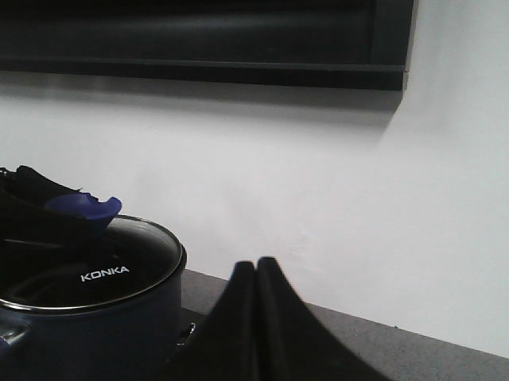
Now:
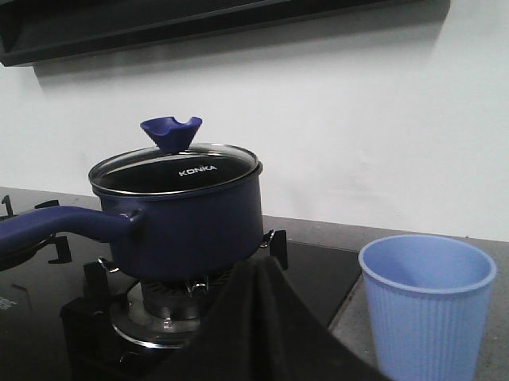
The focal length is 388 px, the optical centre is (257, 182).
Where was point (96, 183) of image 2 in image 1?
out of view
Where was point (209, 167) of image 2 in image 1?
[120, 269]
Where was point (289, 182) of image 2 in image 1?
[226, 241]
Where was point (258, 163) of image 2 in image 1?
[181, 257]
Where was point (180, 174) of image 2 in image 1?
[82, 278]
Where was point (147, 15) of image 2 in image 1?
[87, 45]
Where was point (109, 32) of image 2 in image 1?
[42, 56]
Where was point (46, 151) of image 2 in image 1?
out of view
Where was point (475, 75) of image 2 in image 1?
[419, 171]
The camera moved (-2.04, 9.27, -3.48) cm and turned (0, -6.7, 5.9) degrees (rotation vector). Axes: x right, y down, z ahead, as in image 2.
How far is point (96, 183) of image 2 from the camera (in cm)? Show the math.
Match in image 1: out of view, so can't triangulate
Depth ≈ 35.9 cm
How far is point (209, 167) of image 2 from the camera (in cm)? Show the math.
Match in image 1: (120, 269)
Lens distortion: small
With the camera's turn undone = (120, 269) rotated by (0, 6.7, -5.9) degrees = (178, 277)
Disparity in y = 277 - 167 = 110 px
Pixels from centre = 277 - 182 = 95 px
Depth = (focal length · move down - pixels from centre · move ahead) / disparity = (388 · 9.27 - 95 · (-3.48)) / 110 = (3596.76 - (-330.6)) / 110 = 3927.36 / 110 = 35.7 cm
